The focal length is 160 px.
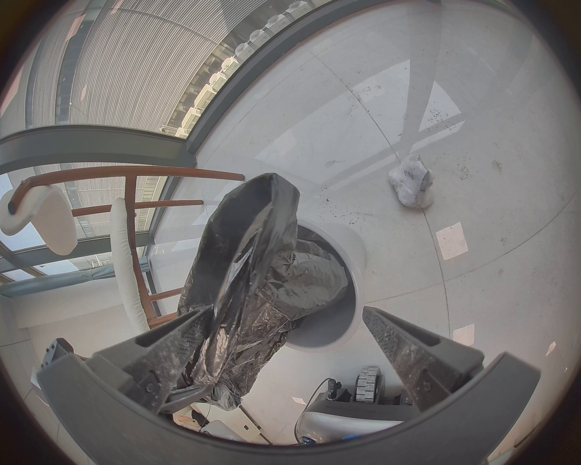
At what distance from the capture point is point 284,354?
57.8cm

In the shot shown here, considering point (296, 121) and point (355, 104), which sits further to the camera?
point (296, 121)

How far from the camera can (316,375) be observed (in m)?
0.499

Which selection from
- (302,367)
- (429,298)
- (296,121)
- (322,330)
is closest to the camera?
(322,330)

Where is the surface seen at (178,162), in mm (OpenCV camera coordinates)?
(-612, -390, 695)

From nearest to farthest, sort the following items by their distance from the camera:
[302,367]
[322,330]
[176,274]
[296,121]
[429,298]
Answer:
[322,330] < [429,298] < [296,121] < [302,367] < [176,274]

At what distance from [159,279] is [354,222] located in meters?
2.295

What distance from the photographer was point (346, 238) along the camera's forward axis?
40.8 centimetres

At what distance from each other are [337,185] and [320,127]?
7.27 inches

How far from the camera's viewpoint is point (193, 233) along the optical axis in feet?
2.831

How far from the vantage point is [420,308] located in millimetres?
312

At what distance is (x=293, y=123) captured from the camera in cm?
44.7

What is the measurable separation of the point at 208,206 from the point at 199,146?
14.65 inches

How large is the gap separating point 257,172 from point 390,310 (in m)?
0.611

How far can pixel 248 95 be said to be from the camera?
1.748 ft

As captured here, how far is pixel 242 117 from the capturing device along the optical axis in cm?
56.0

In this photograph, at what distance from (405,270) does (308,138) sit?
0.455 m

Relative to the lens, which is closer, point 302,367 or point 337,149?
point 337,149

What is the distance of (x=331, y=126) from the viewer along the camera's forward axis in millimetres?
386

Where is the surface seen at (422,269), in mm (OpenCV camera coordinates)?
(324, 87, 309)

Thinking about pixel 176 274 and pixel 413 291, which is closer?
pixel 413 291

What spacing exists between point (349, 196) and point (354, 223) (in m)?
0.073

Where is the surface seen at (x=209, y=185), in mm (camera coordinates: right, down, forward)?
(-409, -244, 718)
